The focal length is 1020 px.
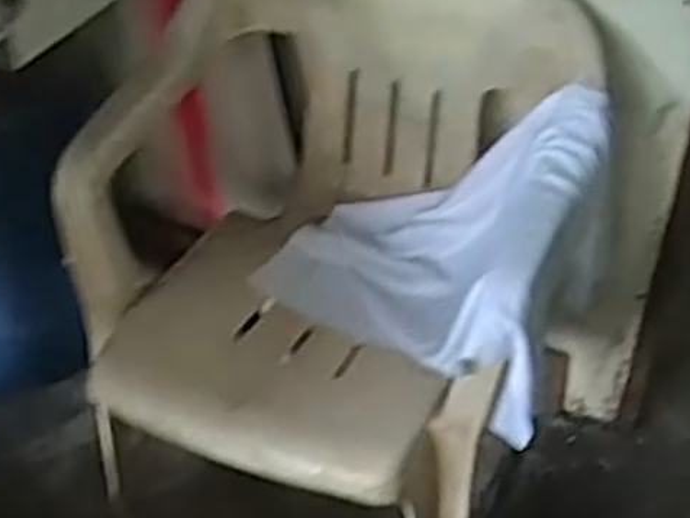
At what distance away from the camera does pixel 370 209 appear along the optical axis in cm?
138.3

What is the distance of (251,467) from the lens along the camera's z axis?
114.1 cm

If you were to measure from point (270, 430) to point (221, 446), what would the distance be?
0.184 feet

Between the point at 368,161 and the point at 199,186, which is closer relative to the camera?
the point at 368,161

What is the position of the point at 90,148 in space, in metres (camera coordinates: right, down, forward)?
(-0.277, -0.121, 1.168)

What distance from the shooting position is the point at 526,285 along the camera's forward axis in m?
1.023

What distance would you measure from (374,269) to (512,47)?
0.339 m

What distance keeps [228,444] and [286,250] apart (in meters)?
0.326

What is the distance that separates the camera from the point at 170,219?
1721mm

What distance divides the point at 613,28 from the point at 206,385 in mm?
639

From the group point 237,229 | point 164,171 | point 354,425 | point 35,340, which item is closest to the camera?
point 354,425

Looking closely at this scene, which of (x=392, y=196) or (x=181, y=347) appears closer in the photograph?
(x=181, y=347)

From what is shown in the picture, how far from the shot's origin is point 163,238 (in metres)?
1.739

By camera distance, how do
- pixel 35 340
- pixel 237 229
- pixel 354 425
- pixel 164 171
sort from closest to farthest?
pixel 354 425
pixel 237 229
pixel 35 340
pixel 164 171

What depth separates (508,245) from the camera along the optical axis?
106.4 cm

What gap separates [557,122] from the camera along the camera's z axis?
1156 millimetres

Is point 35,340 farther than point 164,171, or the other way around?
point 164,171

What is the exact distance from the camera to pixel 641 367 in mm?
1541

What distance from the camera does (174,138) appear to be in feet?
5.355

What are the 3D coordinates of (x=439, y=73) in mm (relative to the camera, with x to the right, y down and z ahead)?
(119, -233, 1282)

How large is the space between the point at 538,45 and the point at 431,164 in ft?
0.743

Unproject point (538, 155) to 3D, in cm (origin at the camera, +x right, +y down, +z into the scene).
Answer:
(22.0, -11.7, 115.1)

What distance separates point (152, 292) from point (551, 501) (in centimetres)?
71.9
